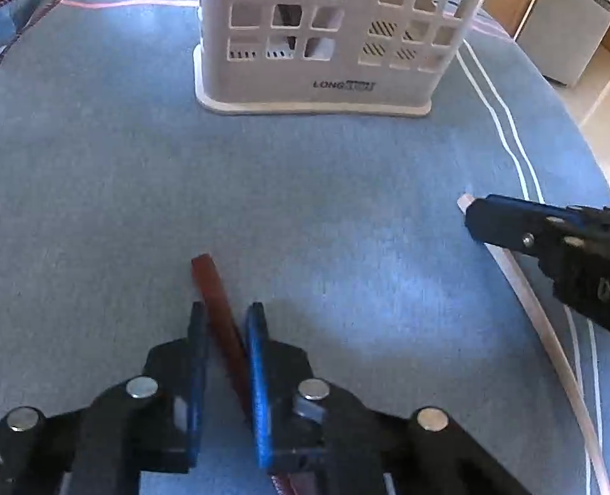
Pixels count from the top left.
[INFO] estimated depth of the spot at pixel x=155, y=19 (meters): 0.191
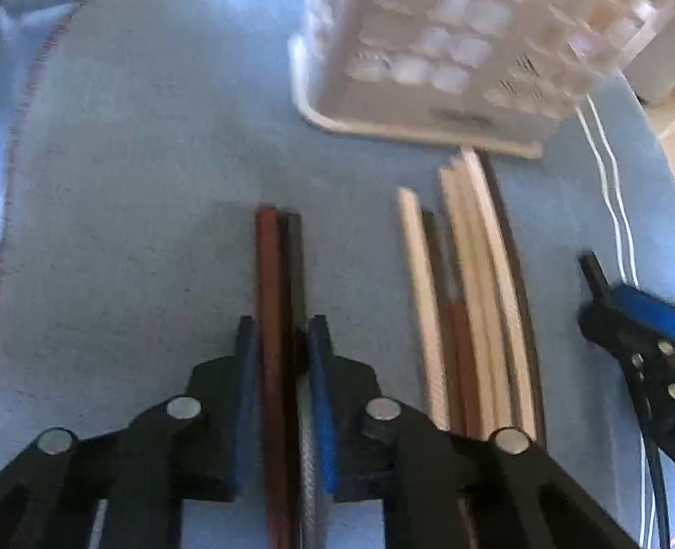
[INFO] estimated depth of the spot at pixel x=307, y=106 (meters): 0.162
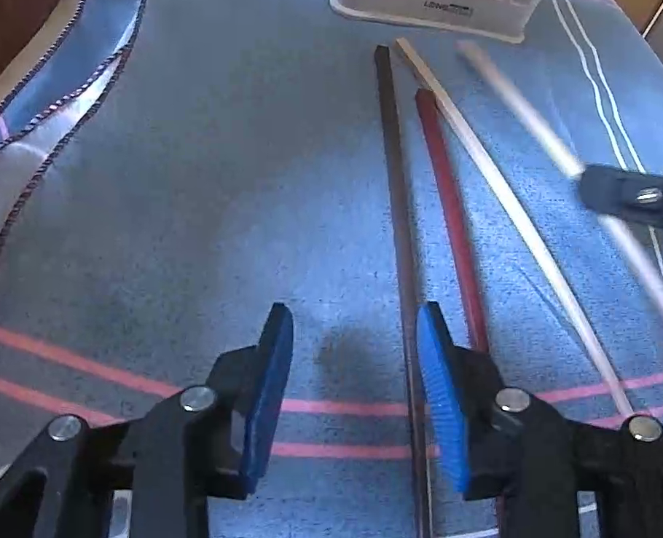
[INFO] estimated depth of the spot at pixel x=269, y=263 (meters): 0.156
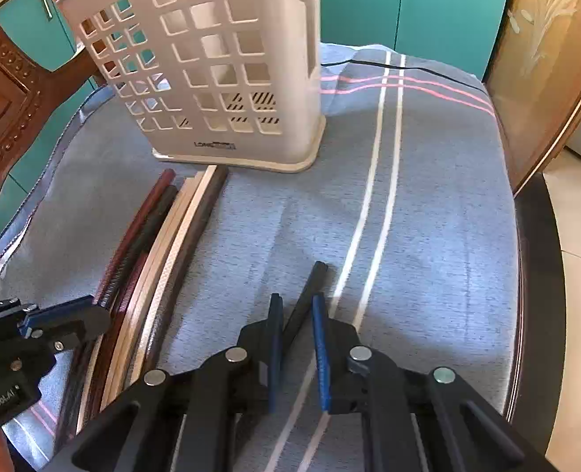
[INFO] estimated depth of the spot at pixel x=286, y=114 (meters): 0.132
